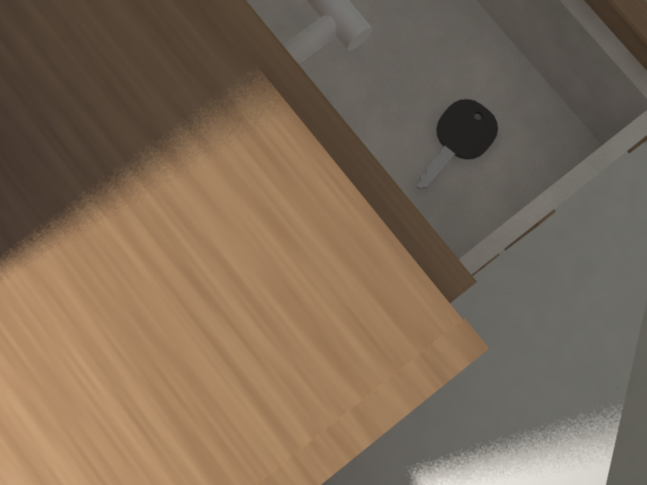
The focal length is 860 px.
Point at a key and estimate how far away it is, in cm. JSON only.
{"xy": [461, 136], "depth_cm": 41.5}
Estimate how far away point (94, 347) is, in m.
0.221
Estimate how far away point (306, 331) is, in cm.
22.2
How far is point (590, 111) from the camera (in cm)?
40.5
